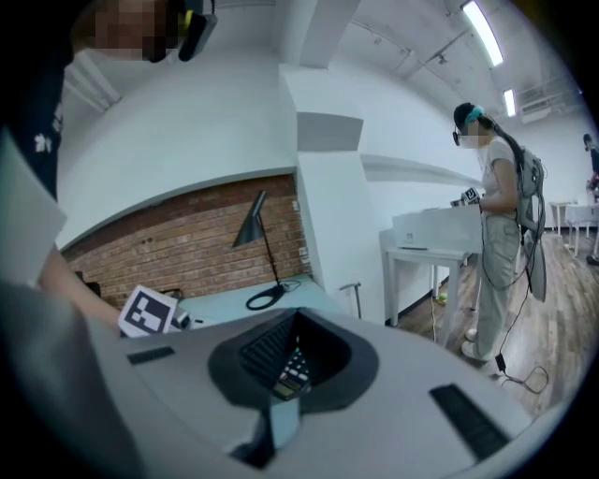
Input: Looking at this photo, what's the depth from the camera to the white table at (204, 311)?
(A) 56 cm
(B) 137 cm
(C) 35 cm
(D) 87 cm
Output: A
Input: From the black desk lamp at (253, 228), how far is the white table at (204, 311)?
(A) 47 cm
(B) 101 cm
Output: A
